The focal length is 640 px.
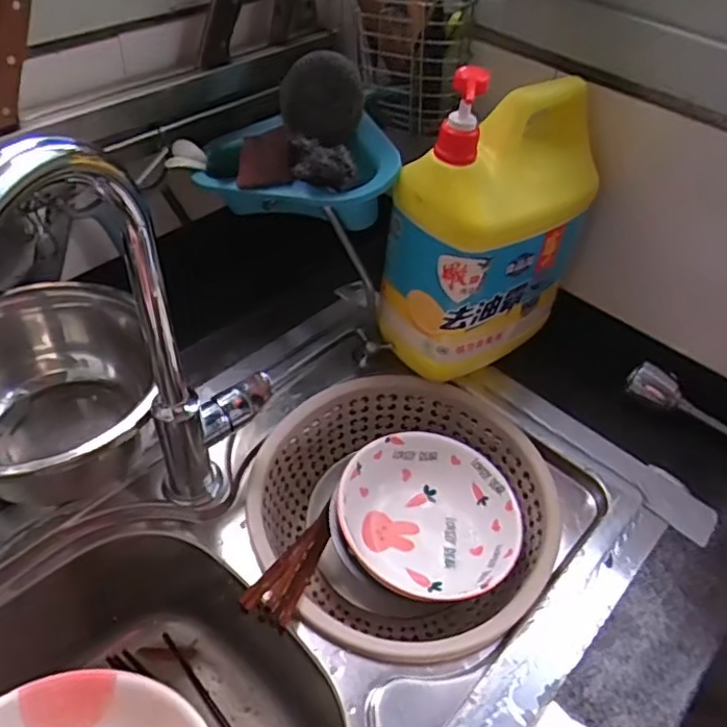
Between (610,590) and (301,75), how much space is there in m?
0.559

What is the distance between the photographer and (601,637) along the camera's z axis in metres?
0.550

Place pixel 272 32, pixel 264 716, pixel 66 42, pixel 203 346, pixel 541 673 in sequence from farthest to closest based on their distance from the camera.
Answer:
pixel 203 346 → pixel 272 32 → pixel 264 716 → pixel 66 42 → pixel 541 673

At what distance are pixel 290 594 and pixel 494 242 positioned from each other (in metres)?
0.360

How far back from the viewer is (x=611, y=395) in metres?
0.728

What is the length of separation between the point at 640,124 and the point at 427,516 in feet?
1.839

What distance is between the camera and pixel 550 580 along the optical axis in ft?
1.910

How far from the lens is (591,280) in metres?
1.017

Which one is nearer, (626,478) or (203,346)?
(626,478)

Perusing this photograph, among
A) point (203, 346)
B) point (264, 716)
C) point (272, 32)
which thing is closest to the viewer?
point (264, 716)

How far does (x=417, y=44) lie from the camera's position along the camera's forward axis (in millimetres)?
655

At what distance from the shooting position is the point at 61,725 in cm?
44.2

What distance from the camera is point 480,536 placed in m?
0.637

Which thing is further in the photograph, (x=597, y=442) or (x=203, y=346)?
(x=203, y=346)

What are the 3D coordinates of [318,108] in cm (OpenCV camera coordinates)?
(-4.4, -24.8, 62.7)

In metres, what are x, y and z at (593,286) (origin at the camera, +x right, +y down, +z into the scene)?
(0.362, -0.121, 1.014)

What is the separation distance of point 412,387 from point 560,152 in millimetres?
290

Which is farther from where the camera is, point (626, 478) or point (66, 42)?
point (626, 478)

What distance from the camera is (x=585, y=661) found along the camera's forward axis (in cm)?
53.5

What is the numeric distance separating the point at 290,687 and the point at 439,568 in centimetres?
19.7

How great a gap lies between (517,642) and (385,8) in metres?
0.655

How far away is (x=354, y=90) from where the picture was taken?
0.614 m

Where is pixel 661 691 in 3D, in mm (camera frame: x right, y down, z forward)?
(243, 266, 523)
